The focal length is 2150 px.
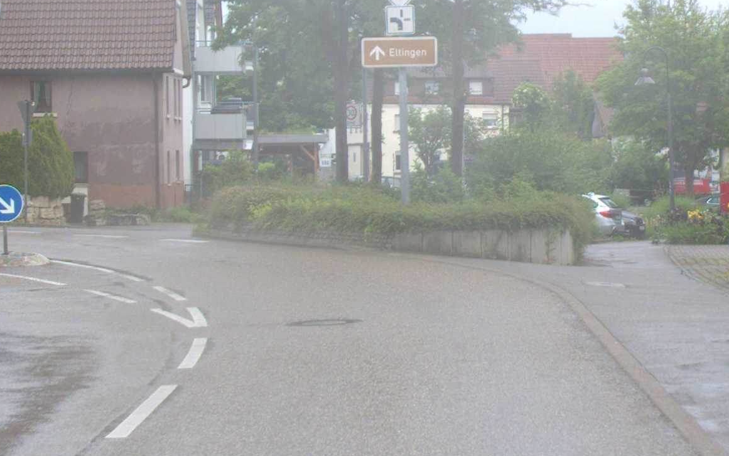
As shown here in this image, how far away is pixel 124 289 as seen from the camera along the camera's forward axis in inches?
1097

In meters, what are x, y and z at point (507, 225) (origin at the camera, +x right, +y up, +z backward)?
(2.39, 0.04, -35.89)

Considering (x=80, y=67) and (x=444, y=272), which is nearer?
(x=444, y=272)

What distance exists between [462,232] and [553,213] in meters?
1.73

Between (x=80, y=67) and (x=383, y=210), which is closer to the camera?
(x=383, y=210)

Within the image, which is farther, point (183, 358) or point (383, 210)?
point (383, 210)

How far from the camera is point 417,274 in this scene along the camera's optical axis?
95.7 feet

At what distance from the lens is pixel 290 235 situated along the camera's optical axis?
129 feet

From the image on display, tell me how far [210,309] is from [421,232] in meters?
12.1

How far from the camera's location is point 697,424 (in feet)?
41.5

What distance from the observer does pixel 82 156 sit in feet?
205

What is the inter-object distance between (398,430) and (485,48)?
32406 millimetres

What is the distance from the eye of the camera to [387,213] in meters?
36.7

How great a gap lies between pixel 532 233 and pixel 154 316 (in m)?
14.2

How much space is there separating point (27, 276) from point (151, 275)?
6.33ft

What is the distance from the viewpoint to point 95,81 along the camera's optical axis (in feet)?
237

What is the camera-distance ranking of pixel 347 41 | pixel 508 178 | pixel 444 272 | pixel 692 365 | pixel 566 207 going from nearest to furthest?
1. pixel 692 365
2. pixel 444 272
3. pixel 566 207
4. pixel 508 178
5. pixel 347 41

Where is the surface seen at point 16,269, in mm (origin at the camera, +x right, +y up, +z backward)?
(-5318, -628, -32941)

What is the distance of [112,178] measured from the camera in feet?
237

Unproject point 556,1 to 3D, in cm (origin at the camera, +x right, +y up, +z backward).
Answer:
(411, 483, -4609)

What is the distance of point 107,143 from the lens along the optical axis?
72252 mm

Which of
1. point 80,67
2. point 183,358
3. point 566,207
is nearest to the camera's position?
point 183,358

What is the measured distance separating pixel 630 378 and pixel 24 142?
46789mm
